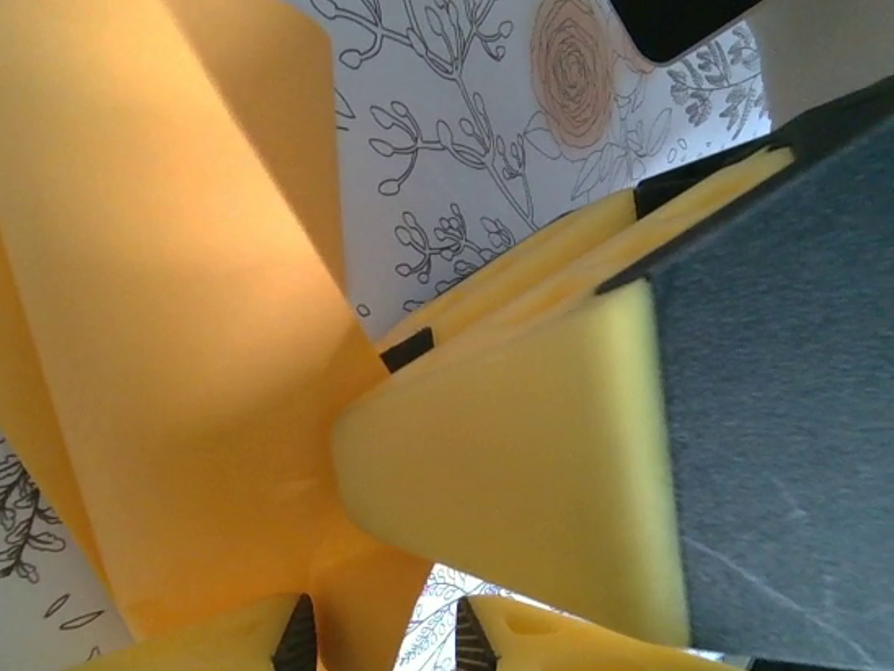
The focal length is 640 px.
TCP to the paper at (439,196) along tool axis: 66mm
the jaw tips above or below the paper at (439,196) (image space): Below
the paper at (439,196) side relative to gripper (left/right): Right
